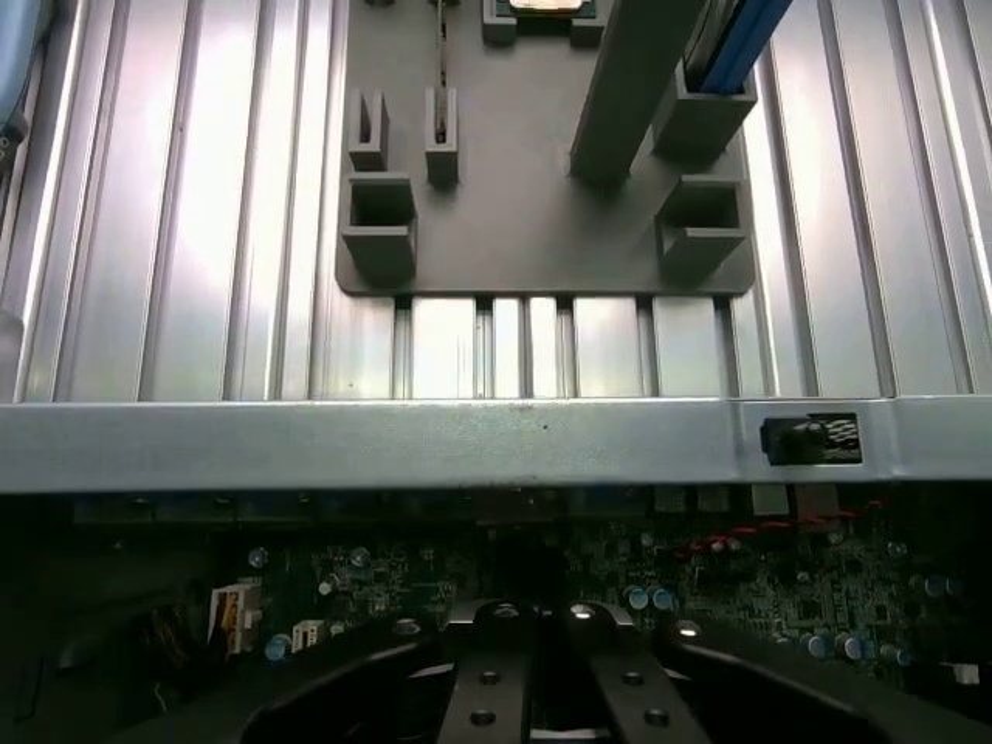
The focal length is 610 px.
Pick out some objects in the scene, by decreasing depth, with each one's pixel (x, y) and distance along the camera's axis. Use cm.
- blue plastic part: [746, 47], 25.6 cm
- blue plastic part: [935, 585], 25.4 cm
- green circuit board: [845, 588], 25.4 cm
- blue plastic part: [661, 599], 24.6 cm
- blue plastic part: [637, 599], 24.4 cm
- blue plastic part: [853, 648], 24.3 cm
- blue plastic part: [816, 645], 24.3 cm
- blue plastic part: [278, 647], 23.8 cm
- gray rectangular bar: [642, 45], 22.2 cm
- gray rectangular bar: [447, 444], 11.4 cm

